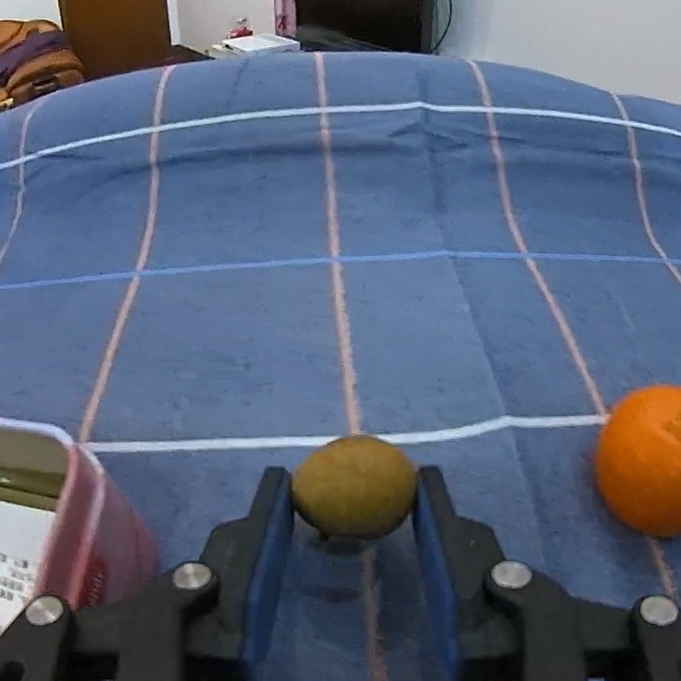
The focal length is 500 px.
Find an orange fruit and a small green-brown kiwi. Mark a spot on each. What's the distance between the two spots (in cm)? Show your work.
Orange fruit: pixel (660, 440), depth ≈ 11.4 cm
Small green-brown kiwi: pixel (354, 488), depth ≈ 10.6 cm
Gap in the image plane ≈ 8.3 cm
Depth gap = 11.4 − 10.6 = 0.8 cm
Total distance = √(gap in the image plane² + depth gap²) = √(8.3² + 0.8²) = 8.3 cm
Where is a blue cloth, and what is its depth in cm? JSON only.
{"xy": [538, 257], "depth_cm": 21.9}
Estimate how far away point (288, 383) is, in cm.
16.6
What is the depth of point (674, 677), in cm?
4.9
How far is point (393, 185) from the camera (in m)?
0.23
